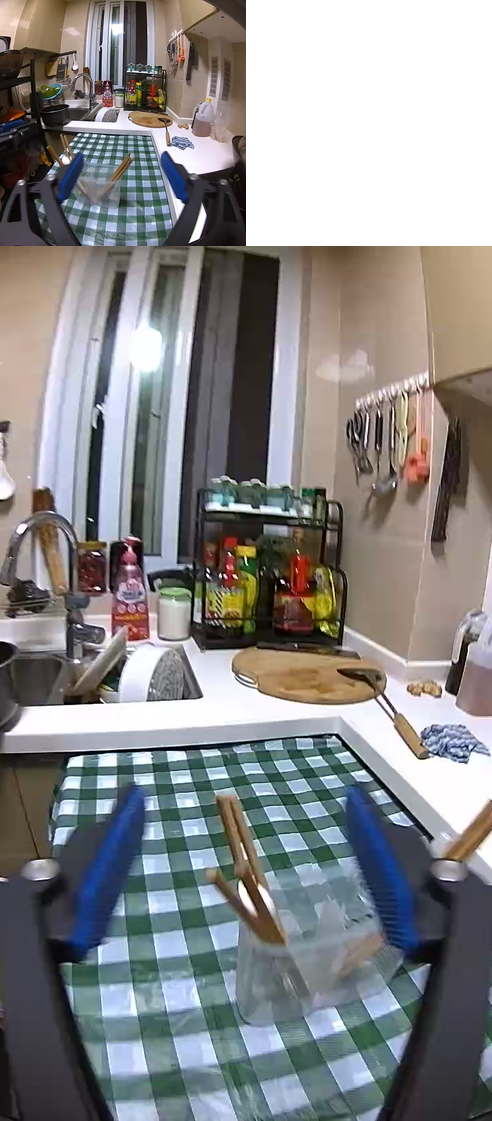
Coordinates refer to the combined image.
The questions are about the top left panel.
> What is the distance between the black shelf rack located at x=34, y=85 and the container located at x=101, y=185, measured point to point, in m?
It's about 0.781 meters.
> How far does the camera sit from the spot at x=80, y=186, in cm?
Roughly 25.7 centimeters.
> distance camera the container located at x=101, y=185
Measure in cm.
It's 25.0 centimeters away.
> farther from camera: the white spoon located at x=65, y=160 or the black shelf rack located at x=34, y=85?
The more distant is the black shelf rack.
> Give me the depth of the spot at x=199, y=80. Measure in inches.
It's 25.9 inches away.
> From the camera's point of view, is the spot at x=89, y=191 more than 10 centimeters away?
yes
